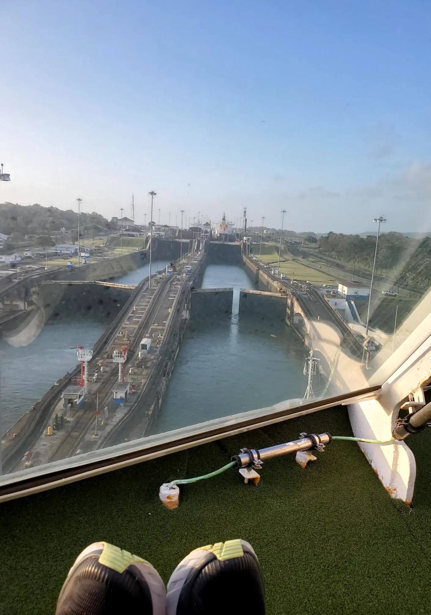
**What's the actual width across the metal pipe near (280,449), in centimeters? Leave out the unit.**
2.6

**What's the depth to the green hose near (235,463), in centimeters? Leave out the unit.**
107.2

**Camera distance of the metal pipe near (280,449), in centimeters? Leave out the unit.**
112.1

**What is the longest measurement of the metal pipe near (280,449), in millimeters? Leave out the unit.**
228

